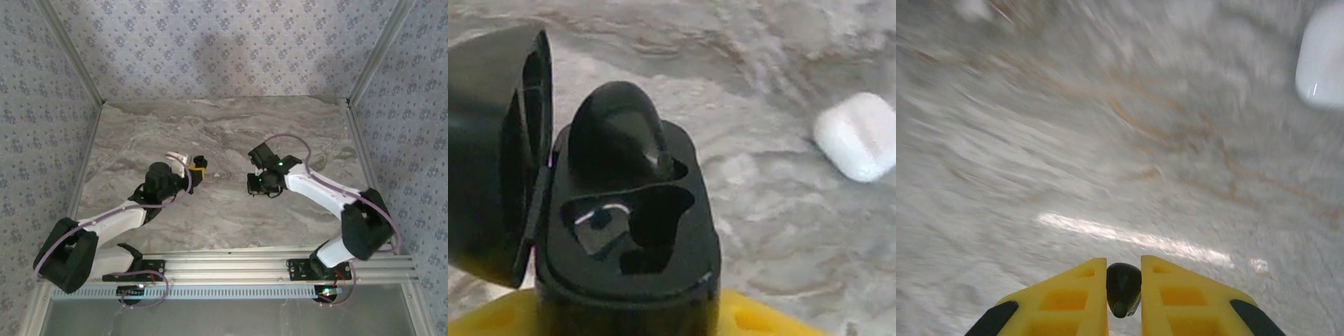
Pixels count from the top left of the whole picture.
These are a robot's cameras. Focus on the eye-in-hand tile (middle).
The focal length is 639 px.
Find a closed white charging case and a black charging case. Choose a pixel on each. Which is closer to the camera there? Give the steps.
Closed white charging case: at (864, 137), depth ≈ 34.6 cm
Black charging case: at (624, 265), depth ≈ 7.0 cm
Comparison: 7.0 < 34.6
Closer to the camera: black charging case
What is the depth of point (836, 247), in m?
0.31
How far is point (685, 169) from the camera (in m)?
0.08
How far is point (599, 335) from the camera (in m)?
0.06
